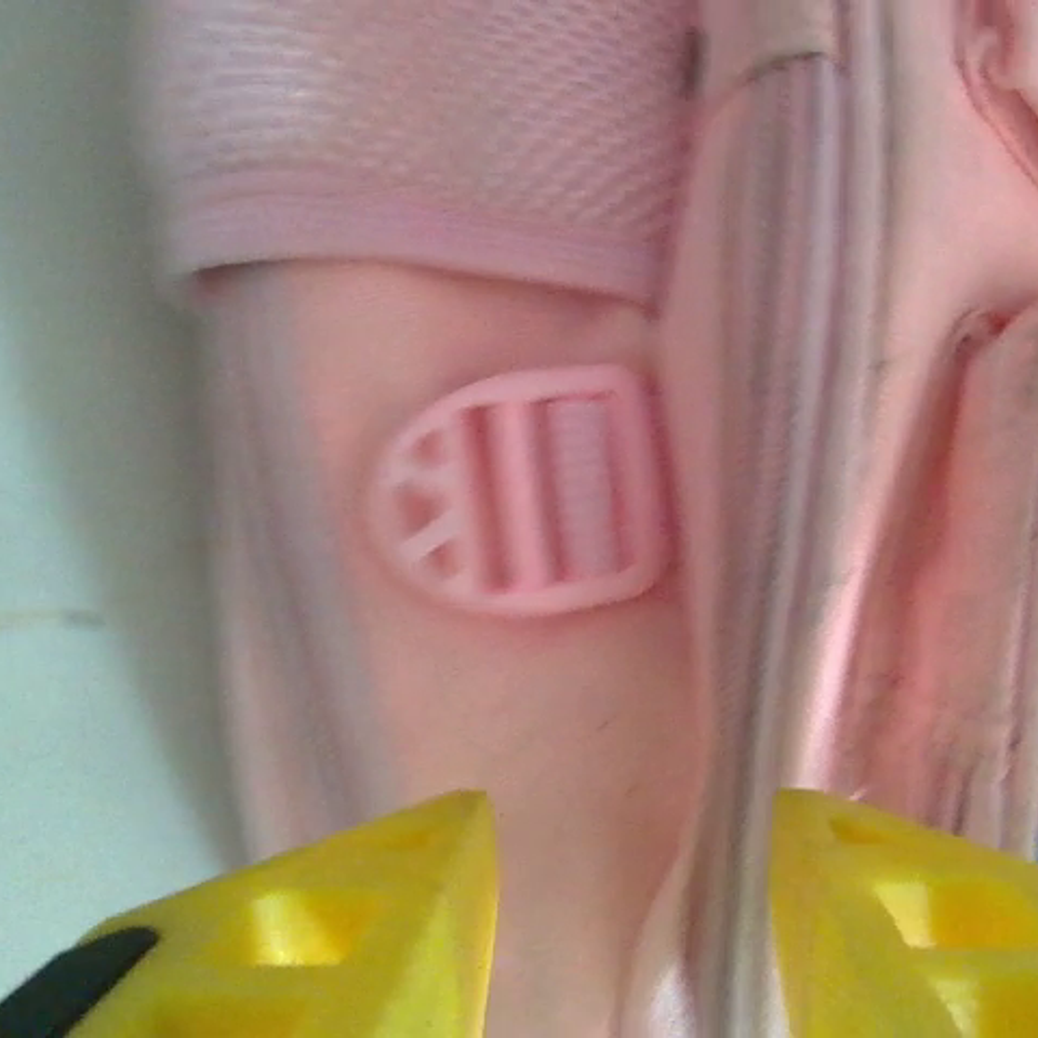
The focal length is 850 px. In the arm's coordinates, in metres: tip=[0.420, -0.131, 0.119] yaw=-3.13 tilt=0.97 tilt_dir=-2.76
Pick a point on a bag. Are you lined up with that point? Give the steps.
Bag: pixel (848, 236)
Spot straight below the gripper: (184, 669)
Offset right in the image ≈ 0.050 m
Offset up in the image ≈ 0.070 m
Image right, in the arm's axes = (cos(yaw), sin(yaw)) = (cos(-3.13), sin(-3.13)) = (-1.000, -0.012)
Image up, in the arm's axes = (-sin(yaw), cos(yaw)) = (0.012, -1.000)
Move = offset right × image right + offset up × image up = 0.050 × (-1.000, -0.012) + 0.070 × (0.012, -1.000) = (-0.049, -0.071) m
Target = tip + move = (0.420, -0.131) + (-0.049, -0.071) = (0.371, -0.202) m
Distance to move = √((-0.049)² + (-0.071)²) = 0.086 m
Lined up (within 0.02 m)? 0.086 ≥ 0.02, so no
